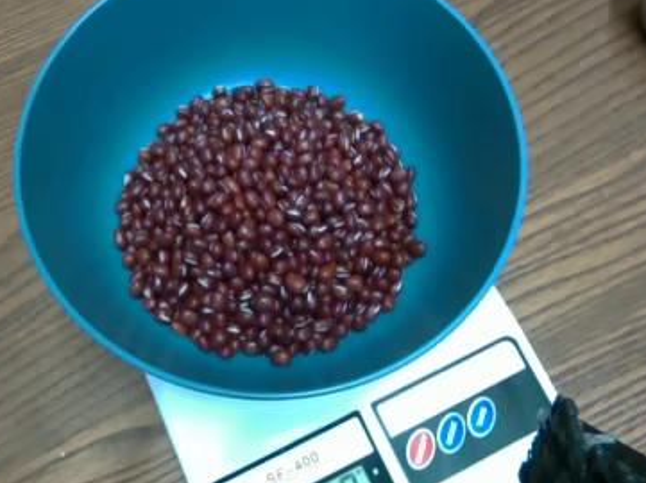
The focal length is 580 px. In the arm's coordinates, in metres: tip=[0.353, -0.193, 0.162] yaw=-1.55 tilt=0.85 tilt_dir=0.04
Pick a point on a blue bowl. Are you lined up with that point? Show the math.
Blue bowl: at (294, 13)
Spot straight below the gripper: (271, 466)
Error right in the image ≈ 0.010 m
Error up in the image ≈ 0.173 m
Image right, in the arm's axes = (cos(yaw), sin(yaw)) = (cos(-1.55), sin(-1.55)) = (0.021, -1.000)
Image up, in the arm's axes = (-sin(yaw), cos(yaw)) = (1.000, 0.021)
Move = error right * image right + error up * image up = 0.010 * (0.021, -1.000) + 0.173 * (1.000, 0.021) = (0.173, -0.006) m
New position = tip + move = (0.353, -0.193) + (0.173, -0.006) = (0.526, -0.199) m
Length of the move = sqrt(0.173^2 + (-0.006)^2) = 0.173 m
Lined up (within 0.02 m)? 0.173 >= 0.02, so no
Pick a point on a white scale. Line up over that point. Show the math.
White scale: at (365, 471)
Spot straight below the gripper: (271, 466)
Error right in the image ≈ 0.038 m
Error up in the image ≈ -0.002 m
Image right, in the arm's axes = (cos(yaw), sin(yaw)) = (cos(-1.55), sin(-1.55)) = (0.021, -1.000)
Image up, in the arm's axes = (-sin(yaw), cos(yaw)) = (1.000, 0.021)
Move = error right * image right + error up * image up = 0.038 * (0.021, -1.000) + (-0.002) * (1.000, 0.021) = (-0.001, -0.038) m
New position = tip + move = (0.353, -0.193) + (-0.001, -0.038) = (0.352, -0.231) m
Length of the move = sqrt((-0.001)^2 + (-0.038)^2) = 0.038 m
Lined up before the move (within 0.02 m)? 0.038 >= 0.02, so no
